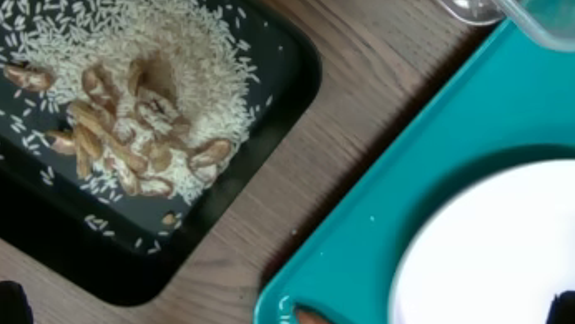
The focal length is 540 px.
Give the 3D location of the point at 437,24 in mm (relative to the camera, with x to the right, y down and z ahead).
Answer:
(84, -77, 294)

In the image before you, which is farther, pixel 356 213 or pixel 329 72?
pixel 356 213

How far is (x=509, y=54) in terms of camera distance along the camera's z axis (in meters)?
0.296

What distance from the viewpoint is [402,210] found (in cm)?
33.0

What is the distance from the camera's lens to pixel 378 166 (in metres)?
0.315

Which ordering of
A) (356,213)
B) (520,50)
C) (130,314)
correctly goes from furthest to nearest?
1. (130,314)
2. (356,213)
3. (520,50)

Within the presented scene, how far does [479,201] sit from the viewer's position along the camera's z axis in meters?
0.317

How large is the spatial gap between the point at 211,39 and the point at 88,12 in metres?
0.068

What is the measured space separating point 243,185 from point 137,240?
8.2cm

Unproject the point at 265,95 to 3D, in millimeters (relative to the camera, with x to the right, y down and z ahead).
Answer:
(-13, -38, 305)

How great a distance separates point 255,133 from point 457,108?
0.117 m

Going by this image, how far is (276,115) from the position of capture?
30.9cm

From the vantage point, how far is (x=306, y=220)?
0.336 meters

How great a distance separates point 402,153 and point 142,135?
15.0cm

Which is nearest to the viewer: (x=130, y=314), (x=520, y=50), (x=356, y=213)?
(x=520, y=50)

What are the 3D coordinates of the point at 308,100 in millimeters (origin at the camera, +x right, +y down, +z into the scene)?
(12, -35, 300)

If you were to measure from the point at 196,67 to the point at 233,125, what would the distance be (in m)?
0.039

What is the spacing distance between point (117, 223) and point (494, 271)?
234mm

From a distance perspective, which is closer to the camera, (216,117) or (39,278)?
(216,117)

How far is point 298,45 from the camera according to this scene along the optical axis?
296 mm

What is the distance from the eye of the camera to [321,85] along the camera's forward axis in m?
0.305

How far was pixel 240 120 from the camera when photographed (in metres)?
0.308

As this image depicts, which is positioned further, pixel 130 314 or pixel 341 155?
pixel 130 314
